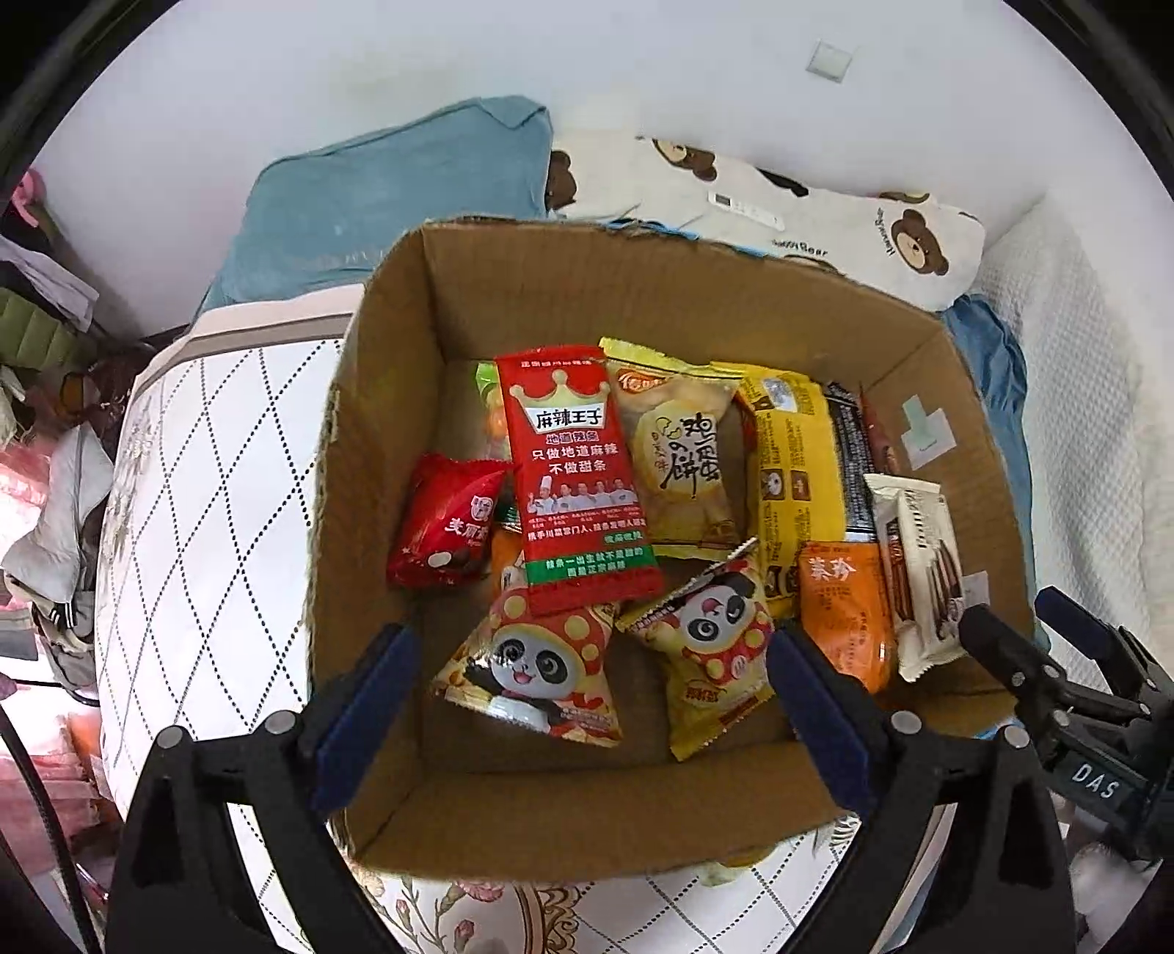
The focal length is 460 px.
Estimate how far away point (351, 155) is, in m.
0.651
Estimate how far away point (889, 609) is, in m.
0.195
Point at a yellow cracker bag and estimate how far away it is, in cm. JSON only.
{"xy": [670, 402], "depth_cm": 22.5}
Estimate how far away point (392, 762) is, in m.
0.141
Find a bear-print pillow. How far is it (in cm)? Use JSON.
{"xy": [910, 246], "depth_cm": 64.9}
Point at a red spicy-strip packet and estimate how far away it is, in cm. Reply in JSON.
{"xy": [585, 531], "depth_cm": 19.3}
